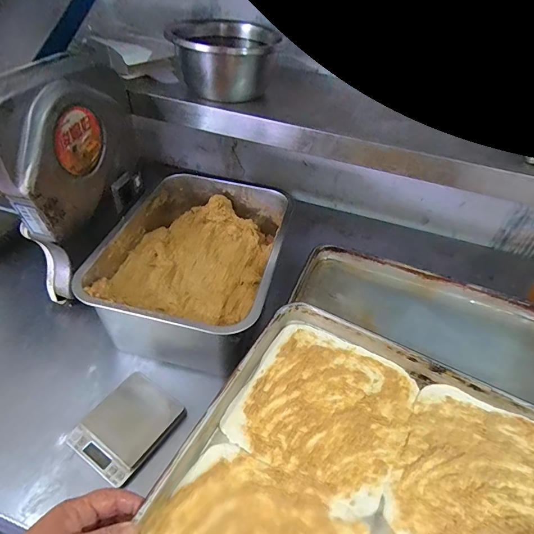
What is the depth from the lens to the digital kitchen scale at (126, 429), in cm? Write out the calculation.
Edge pixels: (160, 387), (90, 466)
Real size across the line of sight ≈ 14.4 cm
Size in pixels = √((160 − 90)² + (466 − 387)²) = 106 px
Focal length ≈ 380 px
Depth = focal length × real size / size in pixels = 380 × 14.4 / 106 = 51.6 cm
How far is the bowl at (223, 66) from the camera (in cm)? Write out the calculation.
Edge pixels: (165, 37), (282, 37)
Real size across the line of sight ≈ 20.6 cm
Size in pixels = 282 − 165 = 117 px
Depth = focal length × real size / size in pixels = 380 × 20.6 / 117 = 66.9 cm
